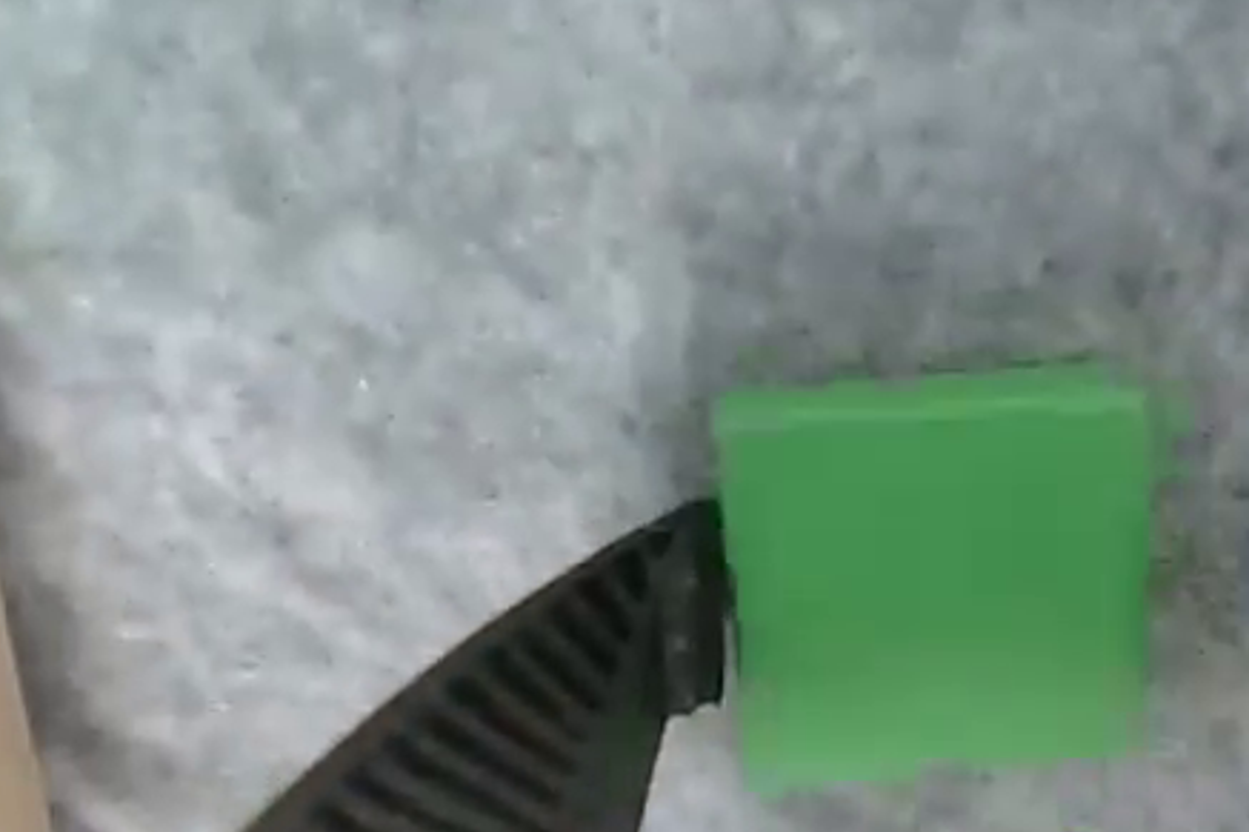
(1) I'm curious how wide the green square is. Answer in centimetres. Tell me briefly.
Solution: The span of the green square from edge to edge is 3.8 cm.
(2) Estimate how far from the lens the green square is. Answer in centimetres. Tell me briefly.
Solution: Measured from the camera, the green square is 11.7 cm away.
